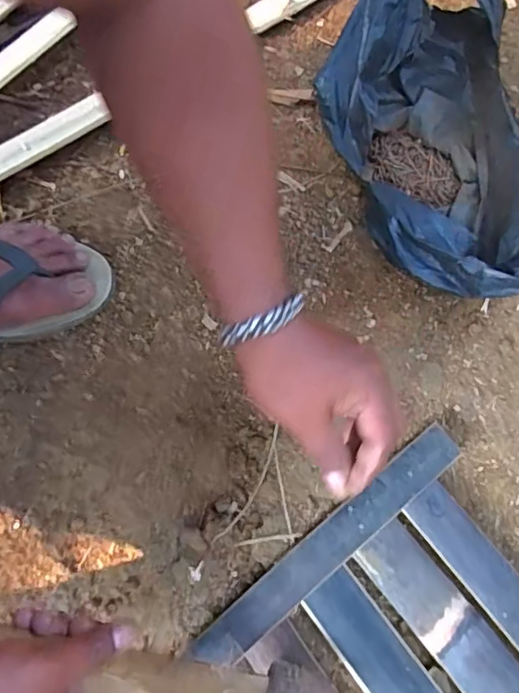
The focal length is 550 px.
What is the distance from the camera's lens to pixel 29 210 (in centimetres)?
59.2

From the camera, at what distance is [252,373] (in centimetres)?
35.2

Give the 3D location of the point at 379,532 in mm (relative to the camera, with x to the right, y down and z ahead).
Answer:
(100, 147, 450)

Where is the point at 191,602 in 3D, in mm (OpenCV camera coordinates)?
(-48, 198, 470)

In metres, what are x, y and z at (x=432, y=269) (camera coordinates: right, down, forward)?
(0.148, -0.066, 0.445)

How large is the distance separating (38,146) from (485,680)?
627mm

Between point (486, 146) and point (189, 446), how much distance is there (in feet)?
1.338

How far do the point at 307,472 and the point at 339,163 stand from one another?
0.299 metres

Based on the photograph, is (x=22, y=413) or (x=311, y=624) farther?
(x=22, y=413)

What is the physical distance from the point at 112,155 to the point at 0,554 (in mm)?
388

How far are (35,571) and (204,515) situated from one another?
5.60 inches

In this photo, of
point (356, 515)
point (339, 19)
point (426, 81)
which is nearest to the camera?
point (356, 515)

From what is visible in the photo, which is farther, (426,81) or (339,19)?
(339,19)

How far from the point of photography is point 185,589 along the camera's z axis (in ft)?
1.549

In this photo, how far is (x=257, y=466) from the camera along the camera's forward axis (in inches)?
19.12

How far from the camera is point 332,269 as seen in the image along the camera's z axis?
51.6 centimetres

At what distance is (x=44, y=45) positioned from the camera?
1.948 ft

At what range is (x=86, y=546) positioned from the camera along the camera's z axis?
49.7 cm

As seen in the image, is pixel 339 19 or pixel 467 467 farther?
pixel 339 19

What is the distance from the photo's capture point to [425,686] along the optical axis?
16.44 inches

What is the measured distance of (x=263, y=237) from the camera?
1.077 ft

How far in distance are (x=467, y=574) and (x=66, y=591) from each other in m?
0.320

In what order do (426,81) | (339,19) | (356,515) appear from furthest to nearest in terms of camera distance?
(339,19), (426,81), (356,515)
